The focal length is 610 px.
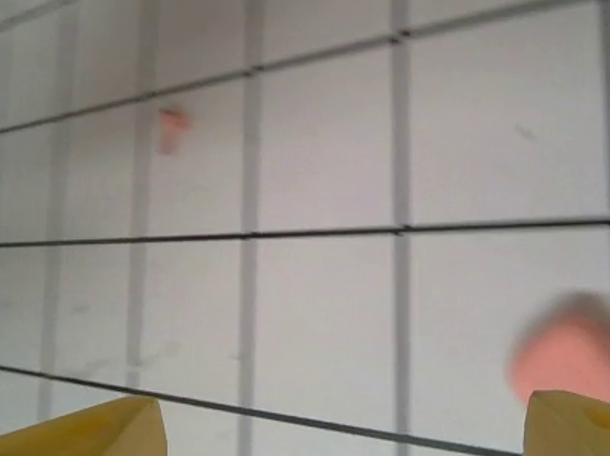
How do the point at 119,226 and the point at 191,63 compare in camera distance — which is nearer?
the point at 191,63

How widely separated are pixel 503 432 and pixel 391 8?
0.703 ft

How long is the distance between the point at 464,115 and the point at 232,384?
200 millimetres

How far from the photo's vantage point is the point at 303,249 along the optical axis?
0.335 m

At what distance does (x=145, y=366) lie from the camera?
1.326ft

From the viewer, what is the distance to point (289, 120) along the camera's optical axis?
34.8 cm

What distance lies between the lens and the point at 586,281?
9.76 inches

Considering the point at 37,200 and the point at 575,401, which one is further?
the point at 37,200

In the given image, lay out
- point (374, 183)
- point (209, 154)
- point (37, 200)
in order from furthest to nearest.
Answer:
1. point (37, 200)
2. point (209, 154)
3. point (374, 183)

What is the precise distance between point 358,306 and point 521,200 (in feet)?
0.321

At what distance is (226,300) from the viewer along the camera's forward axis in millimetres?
367

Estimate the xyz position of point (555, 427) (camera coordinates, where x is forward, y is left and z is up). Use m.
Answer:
(0.080, -0.033, -0.027)

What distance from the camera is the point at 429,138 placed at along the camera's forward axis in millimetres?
295

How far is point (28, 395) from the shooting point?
481 mm

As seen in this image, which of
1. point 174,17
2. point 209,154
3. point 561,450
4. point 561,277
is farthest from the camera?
point 174,17

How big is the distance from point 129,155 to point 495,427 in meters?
0.298

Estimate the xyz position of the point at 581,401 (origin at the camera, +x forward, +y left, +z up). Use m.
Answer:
(0.084, -0.039, -0.024)

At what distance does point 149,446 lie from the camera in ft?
0.295

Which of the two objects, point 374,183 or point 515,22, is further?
point 374,183

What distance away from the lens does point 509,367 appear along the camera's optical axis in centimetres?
26.3

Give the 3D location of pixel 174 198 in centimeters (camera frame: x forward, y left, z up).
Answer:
(40.0, 8.5, 1.9)

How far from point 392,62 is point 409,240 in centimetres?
9.3

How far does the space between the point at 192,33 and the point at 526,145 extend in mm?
239
